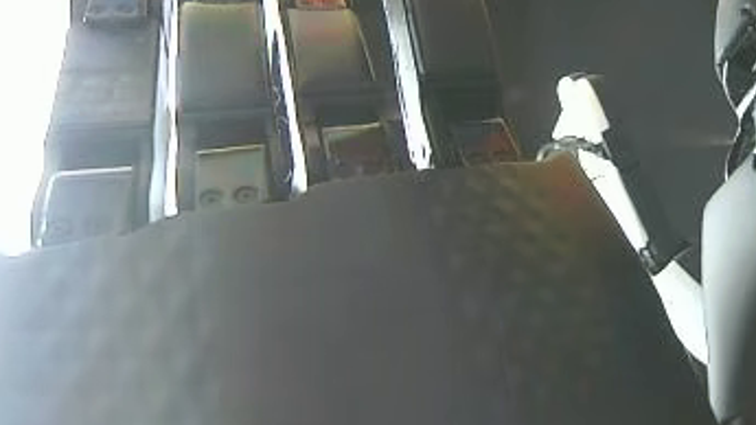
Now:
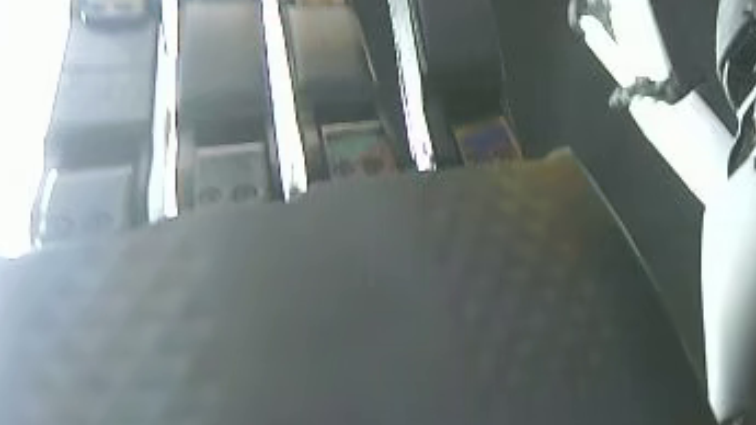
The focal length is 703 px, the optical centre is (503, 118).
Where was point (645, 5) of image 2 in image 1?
[616, 173]
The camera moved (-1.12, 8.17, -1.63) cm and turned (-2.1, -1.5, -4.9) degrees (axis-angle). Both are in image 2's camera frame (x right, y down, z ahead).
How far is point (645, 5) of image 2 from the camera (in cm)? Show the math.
Match in image 1: (616, 173)
Lens distortion: small
Corrected for the turn = (616, 173) rotated by (2.1, 1.5, 4.9) degrees = (631, 158)
Parallax in y = 158 - 5 = 153 px
Pixels from centre = 158 - 118 = 40 px
Depth = (focal length * move down - pixels from centre * move ahead) / parallax = (703 * 8.17 - 40 * (-1.63)) / 153 = (5743.51 - (-65.2)) / 153 = 5808.71 / 153 = 38.0 cm
